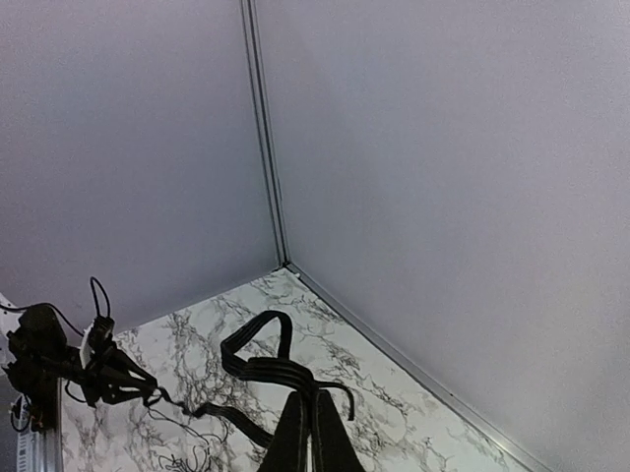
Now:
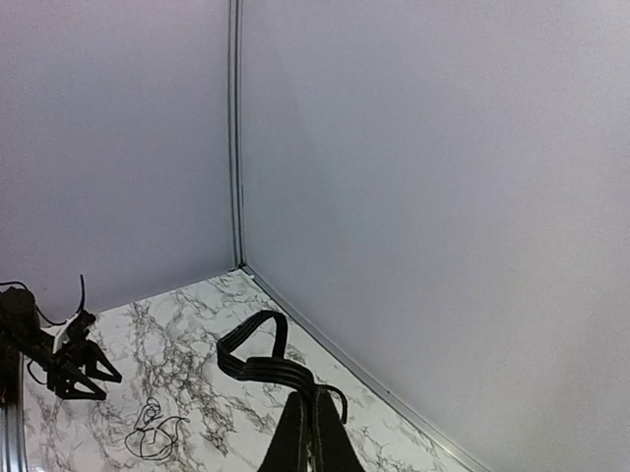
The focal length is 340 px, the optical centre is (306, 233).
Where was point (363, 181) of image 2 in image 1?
[410, 161]
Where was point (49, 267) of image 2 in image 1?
[81, 284]
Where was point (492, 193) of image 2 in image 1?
[565, 162]
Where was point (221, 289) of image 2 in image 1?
[265, 291]
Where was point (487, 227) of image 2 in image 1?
[562, 204]
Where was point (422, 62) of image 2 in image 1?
[463, 14]
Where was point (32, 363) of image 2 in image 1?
[70, 384]
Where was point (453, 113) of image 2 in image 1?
[508, 70]
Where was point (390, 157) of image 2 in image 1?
[439, 130]
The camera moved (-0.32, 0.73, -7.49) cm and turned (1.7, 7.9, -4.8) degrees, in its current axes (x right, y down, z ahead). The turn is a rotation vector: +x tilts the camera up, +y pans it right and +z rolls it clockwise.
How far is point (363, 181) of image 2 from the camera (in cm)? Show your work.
In image 1: (410, 161)
Lens distortion: small
With the camera's turn undone = (410, 161) rotated by (-1.7, -7.9, 4.8) degrees = (365, 180)
Parallax in x = 365 − 363 = 2 px, too small to triangulate
Depth by eye ≈ 58.7 cm
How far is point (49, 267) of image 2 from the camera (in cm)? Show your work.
In image 1: (81, 284)
Lens distortion: too large to triangulate
Depth by eye ≈ 73.9 cm
